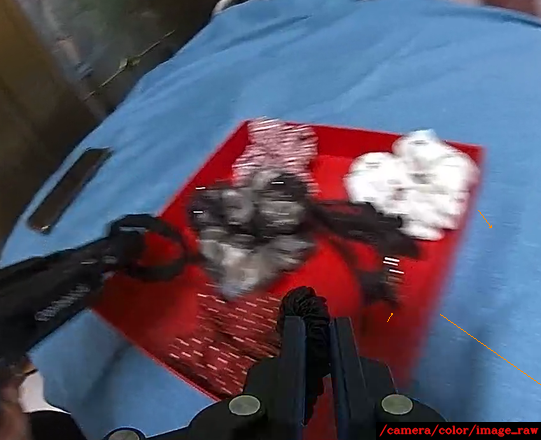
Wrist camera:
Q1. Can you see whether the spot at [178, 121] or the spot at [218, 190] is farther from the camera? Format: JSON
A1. {"result": "spot at [178, 121]"}

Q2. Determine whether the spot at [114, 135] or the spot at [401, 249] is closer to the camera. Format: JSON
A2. {"result": "spot at [401, 249]"}

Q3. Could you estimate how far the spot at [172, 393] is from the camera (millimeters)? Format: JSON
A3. {"result_mm": 250}

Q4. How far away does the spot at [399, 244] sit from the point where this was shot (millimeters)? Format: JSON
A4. {"result_mm": 230}

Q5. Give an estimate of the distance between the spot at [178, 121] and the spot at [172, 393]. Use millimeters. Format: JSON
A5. {"result_mm": 374}

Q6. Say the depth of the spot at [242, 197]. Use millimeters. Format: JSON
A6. {"result_mm": 262}

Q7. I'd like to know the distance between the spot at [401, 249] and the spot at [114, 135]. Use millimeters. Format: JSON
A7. {"result_mm": 502}

